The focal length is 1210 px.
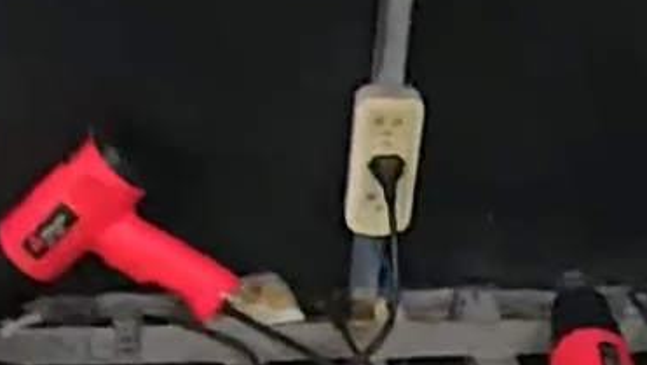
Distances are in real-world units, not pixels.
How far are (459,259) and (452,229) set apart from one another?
3.7 centimetres

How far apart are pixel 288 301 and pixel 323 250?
2.31 inches

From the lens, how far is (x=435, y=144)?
1131mm

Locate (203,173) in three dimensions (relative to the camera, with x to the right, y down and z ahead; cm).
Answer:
(-11.4, -0.8, 115.5)

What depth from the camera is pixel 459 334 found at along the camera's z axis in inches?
44.74

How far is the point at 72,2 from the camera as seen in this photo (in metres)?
1.061

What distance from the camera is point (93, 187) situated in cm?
104.0

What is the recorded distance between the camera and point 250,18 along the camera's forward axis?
101.4 centimetres

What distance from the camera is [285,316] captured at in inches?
45.05

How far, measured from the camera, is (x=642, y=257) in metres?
1.219

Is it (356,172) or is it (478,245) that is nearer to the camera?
(356,172)

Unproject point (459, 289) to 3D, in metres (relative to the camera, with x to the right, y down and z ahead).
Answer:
(0.140, 0.109, 1.245)

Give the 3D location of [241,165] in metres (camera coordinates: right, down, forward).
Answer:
(-0.076, -0.016, 1.130)

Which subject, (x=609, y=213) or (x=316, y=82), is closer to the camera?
(x=316, y=82)

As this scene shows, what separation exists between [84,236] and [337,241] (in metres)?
0.238

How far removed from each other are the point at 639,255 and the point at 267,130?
0.408 metres

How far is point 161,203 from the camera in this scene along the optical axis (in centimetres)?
119.8

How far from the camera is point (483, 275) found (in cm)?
124.3

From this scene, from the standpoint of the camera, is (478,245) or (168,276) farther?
(478,245)

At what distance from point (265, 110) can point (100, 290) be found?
227 millimetres

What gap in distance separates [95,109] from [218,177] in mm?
131
